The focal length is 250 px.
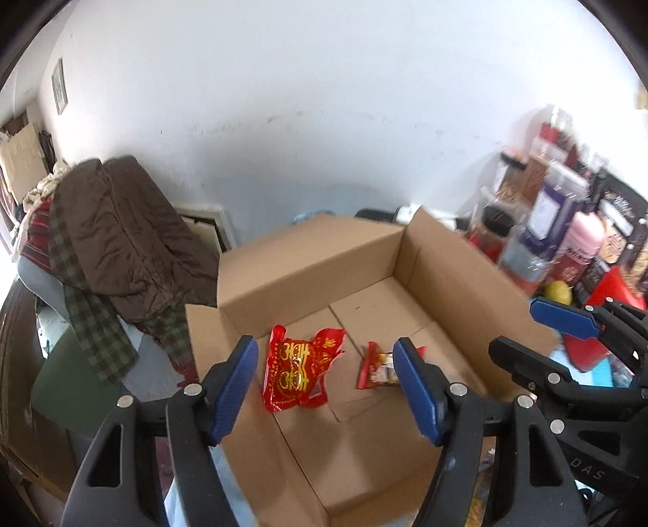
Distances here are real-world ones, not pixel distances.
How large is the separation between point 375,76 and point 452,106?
0.462 feet

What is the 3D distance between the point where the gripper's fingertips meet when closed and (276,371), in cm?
13.3

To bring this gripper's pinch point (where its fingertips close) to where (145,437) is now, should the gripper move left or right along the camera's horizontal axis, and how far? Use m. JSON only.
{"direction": "left", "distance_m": 0.060}

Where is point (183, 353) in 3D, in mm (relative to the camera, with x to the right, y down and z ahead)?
(-367, 207, 557)

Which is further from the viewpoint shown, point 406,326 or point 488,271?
point 406,326

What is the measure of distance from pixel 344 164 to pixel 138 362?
685mm

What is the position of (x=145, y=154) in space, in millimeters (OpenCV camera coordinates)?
(-641, -432, 647)

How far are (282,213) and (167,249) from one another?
34.6cm

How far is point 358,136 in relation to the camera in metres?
0.42

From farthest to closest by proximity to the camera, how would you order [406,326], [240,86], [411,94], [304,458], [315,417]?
[240,86] > [411,94] > [406,326] > [315,417] > [304,458]

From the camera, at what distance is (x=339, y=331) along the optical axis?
24.6cm

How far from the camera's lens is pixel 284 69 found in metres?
0.36

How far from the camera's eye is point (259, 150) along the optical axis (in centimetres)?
51.6

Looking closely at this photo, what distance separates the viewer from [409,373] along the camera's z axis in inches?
3.60

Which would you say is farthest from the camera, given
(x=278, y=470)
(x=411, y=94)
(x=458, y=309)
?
(x=411, y=94)

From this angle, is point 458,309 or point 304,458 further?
point 458,309

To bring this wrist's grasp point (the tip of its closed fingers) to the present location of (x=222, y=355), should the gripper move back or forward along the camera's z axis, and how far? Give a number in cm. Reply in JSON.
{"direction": "forward", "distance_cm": 5.1}

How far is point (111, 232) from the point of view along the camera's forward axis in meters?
0.42

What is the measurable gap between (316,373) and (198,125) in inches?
25.57

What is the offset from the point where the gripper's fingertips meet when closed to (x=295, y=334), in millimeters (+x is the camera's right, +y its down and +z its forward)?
(-33, 37, 162)

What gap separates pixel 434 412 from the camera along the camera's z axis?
66 mm

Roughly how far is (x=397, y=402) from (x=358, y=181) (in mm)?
418

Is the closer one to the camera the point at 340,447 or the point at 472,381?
the point at 340,447

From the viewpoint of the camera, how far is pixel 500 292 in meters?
0.19

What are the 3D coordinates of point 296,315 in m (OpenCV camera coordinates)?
(-0.032, 0.049, 0.295)

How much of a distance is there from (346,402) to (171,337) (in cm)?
54.0

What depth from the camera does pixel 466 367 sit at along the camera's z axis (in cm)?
24.6
